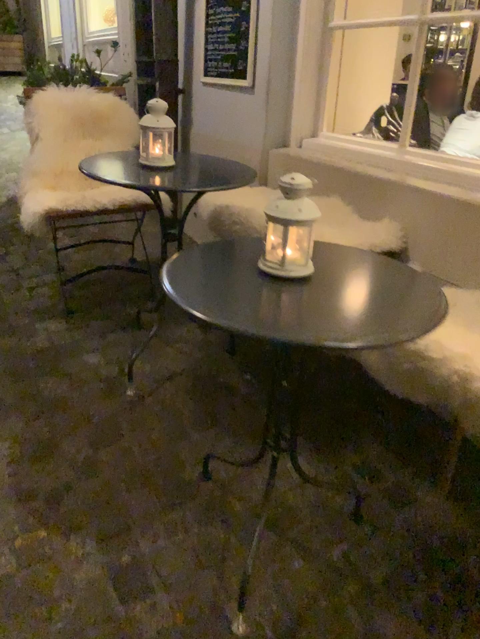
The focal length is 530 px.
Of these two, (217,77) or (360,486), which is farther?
(217,77)

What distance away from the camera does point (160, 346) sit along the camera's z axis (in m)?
2.20

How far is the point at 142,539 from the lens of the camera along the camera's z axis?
4.61 feet

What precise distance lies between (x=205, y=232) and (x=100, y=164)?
1.55 ft

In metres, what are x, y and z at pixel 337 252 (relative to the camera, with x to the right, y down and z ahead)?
(0.25, -0.15, 1.33)

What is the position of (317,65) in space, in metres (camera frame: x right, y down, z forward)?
(0.35, -1.09, 2.34)

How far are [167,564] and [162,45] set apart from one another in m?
2.62

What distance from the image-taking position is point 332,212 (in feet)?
6.61

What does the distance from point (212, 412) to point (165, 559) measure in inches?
22.5

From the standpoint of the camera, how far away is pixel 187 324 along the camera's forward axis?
7.84 feet

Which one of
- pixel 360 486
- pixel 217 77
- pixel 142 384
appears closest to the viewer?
pixel 360 486

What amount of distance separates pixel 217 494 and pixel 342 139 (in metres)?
1.60

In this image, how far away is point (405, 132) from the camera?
2053mm

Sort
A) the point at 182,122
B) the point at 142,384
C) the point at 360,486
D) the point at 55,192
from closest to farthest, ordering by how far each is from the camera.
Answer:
the point at 360,486, the point at 142,384, the point at 55,192, the point at 182,122

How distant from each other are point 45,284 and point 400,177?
1.72m

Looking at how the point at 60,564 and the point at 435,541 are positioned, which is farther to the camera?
the point at 435,541

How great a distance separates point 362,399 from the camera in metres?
1.92

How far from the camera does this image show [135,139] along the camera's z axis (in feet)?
8.34

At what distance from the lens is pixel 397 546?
1.42m

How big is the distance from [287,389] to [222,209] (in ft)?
3.53

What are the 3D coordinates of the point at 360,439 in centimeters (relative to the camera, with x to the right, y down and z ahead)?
(40, 42, 175)

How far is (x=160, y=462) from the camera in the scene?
5.35ft

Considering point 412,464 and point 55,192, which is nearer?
point 412,464
